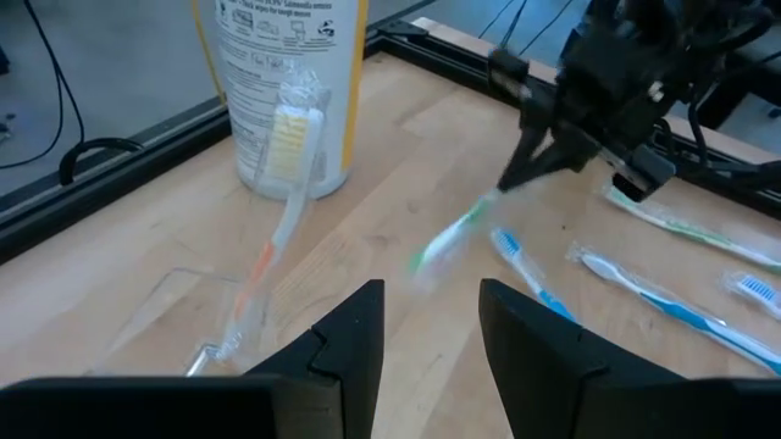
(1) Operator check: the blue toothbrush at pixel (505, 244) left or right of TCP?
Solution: right
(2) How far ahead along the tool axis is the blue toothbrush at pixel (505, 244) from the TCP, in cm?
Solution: 23.4 cm
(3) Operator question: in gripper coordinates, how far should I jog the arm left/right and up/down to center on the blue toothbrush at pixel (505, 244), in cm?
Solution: right: 9.0 cm; down: 8.5 cm
